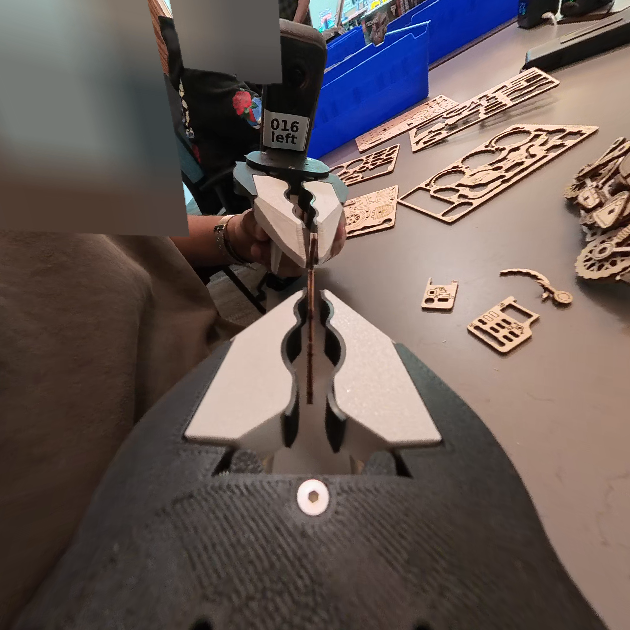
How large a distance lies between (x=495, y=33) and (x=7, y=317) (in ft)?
3.16

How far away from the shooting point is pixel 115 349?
19.0 centimetres

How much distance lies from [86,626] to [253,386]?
0.05 metres

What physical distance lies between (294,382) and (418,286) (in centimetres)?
17.5

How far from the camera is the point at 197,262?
1.198 ft

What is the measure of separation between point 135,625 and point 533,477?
0.15 m

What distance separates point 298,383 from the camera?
8.29 inches

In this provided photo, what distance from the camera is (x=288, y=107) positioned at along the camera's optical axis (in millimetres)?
216

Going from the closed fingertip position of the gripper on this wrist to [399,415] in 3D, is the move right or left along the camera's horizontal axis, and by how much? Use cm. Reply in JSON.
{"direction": "right", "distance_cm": 2.2}

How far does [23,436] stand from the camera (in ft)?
0.44

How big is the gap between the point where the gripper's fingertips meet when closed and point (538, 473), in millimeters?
137

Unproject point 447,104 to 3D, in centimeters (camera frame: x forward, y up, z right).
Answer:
(44.4, 35.4, 22.3)

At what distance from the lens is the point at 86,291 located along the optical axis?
0.19 meters

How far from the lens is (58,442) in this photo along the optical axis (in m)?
0.14

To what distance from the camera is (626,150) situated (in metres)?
0.17

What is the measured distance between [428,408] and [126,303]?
0.769 ft

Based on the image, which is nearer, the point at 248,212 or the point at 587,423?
the point at 587,423

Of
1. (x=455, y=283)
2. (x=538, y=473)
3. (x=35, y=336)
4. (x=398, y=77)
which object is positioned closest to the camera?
(x=538, y=473)

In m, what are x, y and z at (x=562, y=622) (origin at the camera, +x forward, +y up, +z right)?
(0.037, -0.043, 0.035)

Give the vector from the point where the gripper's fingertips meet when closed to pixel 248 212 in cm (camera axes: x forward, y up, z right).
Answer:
(11.2, 8.8, -6.7)

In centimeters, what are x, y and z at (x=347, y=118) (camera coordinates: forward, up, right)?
(51.8, 38.6, 6.5)

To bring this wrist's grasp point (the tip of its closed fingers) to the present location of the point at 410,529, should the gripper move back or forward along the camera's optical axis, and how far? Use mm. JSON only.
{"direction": "back", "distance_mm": 107}

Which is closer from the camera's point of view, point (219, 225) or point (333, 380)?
point (333, 380)

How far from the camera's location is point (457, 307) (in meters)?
0.19

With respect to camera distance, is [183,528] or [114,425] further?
[114,425]

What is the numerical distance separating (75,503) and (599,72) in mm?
630

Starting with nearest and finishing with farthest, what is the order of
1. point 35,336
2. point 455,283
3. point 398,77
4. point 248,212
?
point 35,336
point 455,283
point 248,212
point 398,77
